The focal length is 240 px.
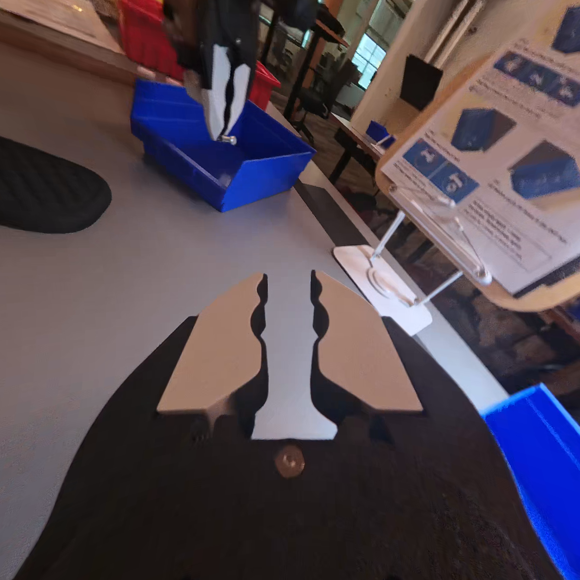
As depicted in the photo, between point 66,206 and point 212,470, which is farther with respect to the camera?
point 66,206

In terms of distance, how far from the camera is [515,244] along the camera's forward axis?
33.0 centimetres

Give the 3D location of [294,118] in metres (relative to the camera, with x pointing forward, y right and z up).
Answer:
(3.736, 0.063, 2.637)

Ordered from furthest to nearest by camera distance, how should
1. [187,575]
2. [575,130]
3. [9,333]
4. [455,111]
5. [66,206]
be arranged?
[455,111]
[575,130]
[66,206]
[9,333]
[187,575]

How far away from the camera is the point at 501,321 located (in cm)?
267.4

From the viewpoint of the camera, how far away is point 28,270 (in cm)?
23.0

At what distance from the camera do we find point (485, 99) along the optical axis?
35.8cm

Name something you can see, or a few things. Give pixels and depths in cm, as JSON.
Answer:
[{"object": "blue bin", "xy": [219, 163], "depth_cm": 53.0}]

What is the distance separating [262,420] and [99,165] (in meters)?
0.42

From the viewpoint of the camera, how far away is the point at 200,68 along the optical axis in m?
0.28

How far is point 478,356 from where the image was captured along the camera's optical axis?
196.3 cm

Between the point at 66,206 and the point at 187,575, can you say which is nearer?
the point at 187,575

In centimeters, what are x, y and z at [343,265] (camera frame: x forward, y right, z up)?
(49.0, 10.8, 5.0)

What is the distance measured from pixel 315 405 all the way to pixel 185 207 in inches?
15.58

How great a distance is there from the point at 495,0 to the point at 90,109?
5.80 metres

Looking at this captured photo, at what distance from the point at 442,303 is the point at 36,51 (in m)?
2.55

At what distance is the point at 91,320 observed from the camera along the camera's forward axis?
22.7 centimetres

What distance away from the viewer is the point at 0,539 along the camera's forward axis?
13.7cm
